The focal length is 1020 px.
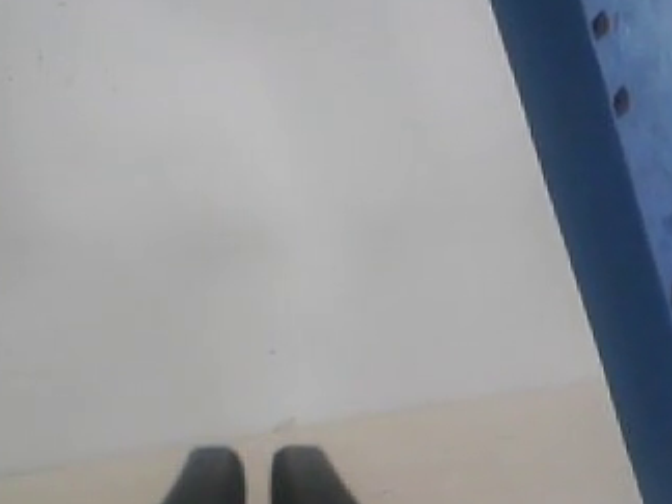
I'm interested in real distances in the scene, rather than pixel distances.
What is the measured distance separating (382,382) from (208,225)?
0.671 feet

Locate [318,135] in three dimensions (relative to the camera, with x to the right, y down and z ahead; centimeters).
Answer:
(-1.3, -8.3, 73.0)

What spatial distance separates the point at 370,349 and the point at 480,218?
0.134 metres

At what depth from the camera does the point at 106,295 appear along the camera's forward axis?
68.6 cm

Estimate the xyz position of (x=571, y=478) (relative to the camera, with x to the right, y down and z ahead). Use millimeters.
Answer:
(167, 161, 739)

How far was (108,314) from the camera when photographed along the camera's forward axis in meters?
0.690

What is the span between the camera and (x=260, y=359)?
755mm

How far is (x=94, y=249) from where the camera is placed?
673mm

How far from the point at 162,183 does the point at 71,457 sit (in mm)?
204

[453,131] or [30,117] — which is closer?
[30,117]

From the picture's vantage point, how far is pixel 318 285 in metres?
0.762

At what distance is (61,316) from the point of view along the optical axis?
2.211 feet

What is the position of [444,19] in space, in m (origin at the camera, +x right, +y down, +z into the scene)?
(0.078, -0.168, 0.755)

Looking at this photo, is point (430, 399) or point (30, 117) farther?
point (430, 399)

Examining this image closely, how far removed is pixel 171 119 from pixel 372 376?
26.6cm

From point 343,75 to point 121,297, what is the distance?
0.723ft

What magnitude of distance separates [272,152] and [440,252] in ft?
0.557

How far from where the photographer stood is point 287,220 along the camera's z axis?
73.5cm

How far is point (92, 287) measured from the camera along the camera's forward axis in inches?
26.75

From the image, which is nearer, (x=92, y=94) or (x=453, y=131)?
(x=92, y=94)

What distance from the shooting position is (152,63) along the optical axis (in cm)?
66.1
